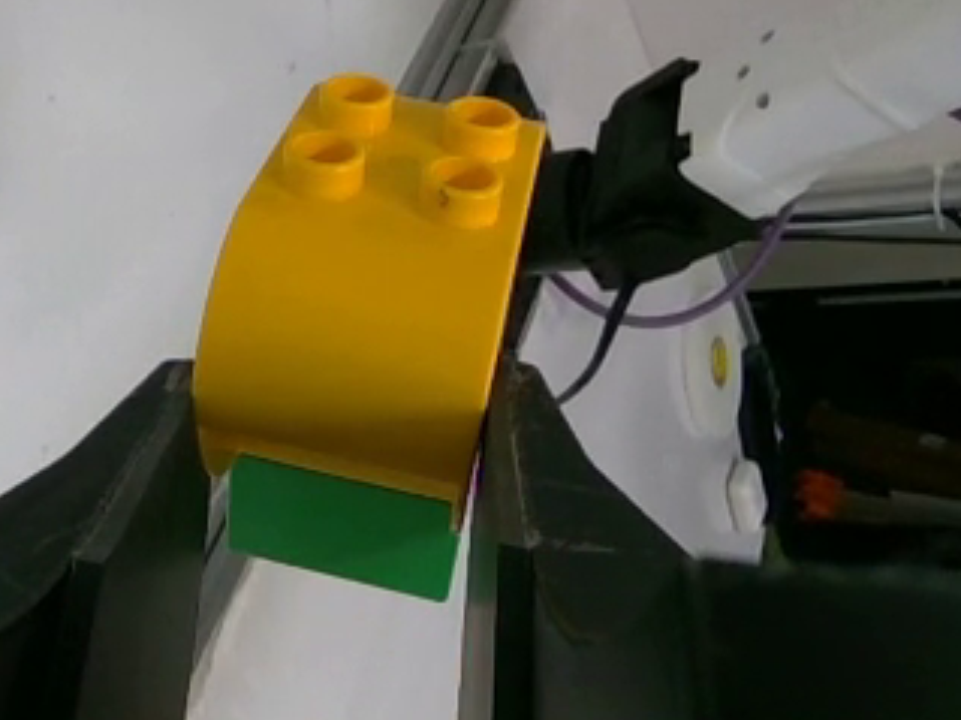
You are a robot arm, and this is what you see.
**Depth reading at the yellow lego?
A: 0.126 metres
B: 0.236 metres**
A

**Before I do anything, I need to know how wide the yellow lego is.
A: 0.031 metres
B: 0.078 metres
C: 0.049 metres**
A

